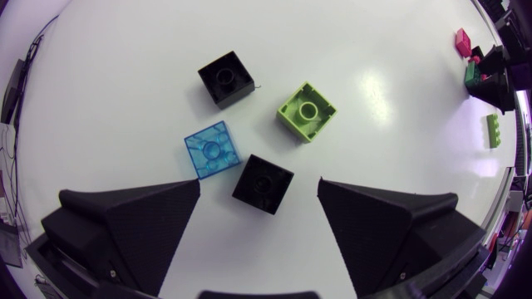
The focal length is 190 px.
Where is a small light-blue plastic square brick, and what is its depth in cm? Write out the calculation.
Position in the image: (211, 148)
Endpoints: (203, 129), (220, 171)
Apparent size = √((220 − 203)² + (171 − 129)²) = 45 px
Real size ≈ 3.1 cm
Depth = focal length × real size / apparent size = 190 × 3.1 / 45 = 13.1 cm
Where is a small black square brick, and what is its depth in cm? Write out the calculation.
Position in the image: (264, 179)
Endpoints: (241, 174), (283, 194)
Apparent size = √((283 − 241)² + (194 − 174)²) = 47 px
Real size ≈ 3.1 cm
Depth = focal length × real size / apparent size = 190 × 3.1 / 47 = 12.5 cm
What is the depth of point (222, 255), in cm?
13.6
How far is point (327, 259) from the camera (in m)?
0.132
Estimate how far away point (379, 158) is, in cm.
14.0
